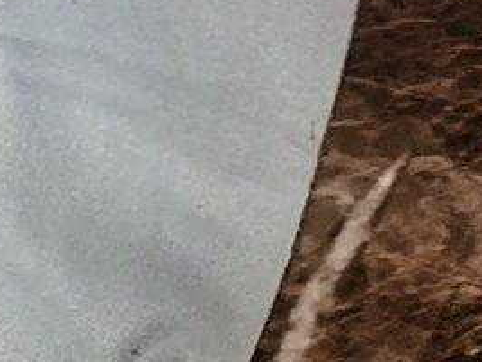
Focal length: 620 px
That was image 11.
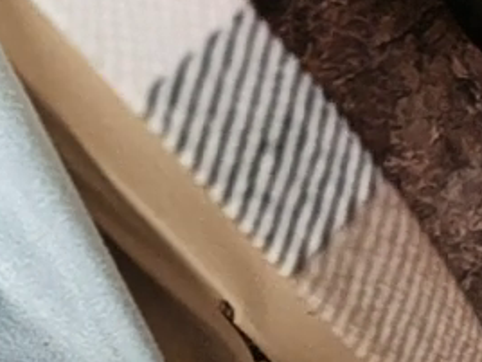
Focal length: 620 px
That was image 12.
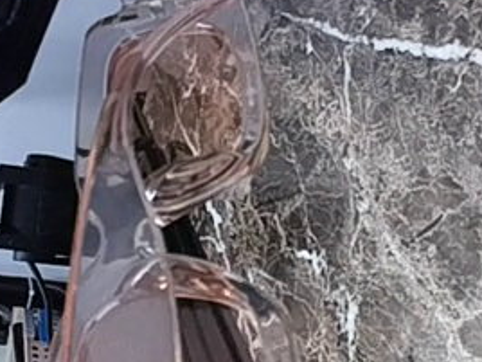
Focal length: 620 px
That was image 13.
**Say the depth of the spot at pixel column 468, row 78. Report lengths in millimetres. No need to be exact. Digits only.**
224

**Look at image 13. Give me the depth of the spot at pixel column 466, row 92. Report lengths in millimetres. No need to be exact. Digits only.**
224

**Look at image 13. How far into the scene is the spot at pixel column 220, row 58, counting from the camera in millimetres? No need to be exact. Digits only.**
139

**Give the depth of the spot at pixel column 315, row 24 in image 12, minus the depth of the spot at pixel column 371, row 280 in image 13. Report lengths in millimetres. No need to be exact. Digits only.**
-163

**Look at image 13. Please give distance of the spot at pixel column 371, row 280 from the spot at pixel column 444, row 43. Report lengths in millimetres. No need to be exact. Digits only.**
105

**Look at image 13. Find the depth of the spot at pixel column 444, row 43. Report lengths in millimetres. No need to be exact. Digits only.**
237

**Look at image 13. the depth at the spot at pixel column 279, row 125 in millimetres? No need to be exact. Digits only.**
363

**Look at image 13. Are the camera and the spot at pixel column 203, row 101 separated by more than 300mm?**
no

